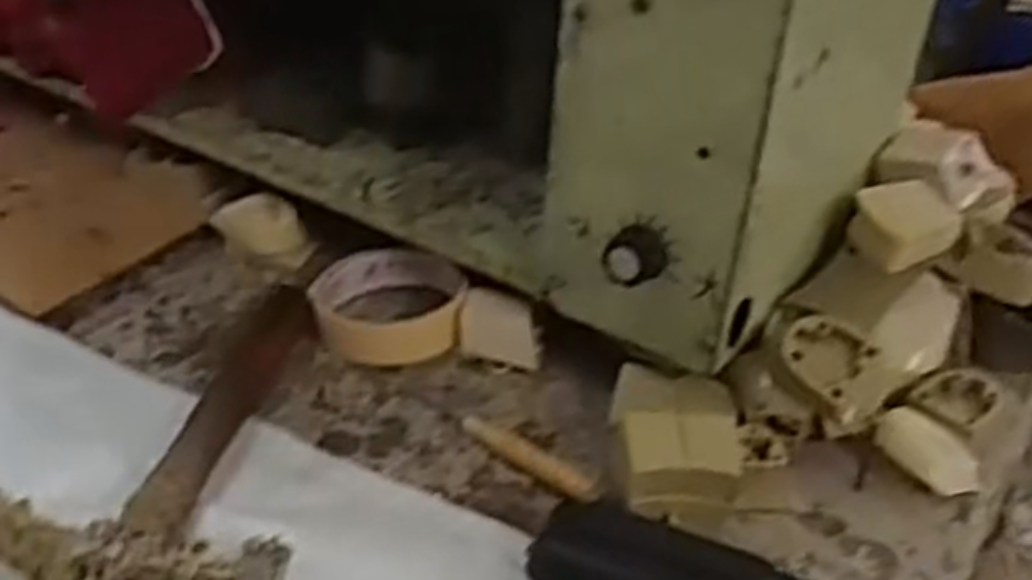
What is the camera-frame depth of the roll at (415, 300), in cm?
64.0
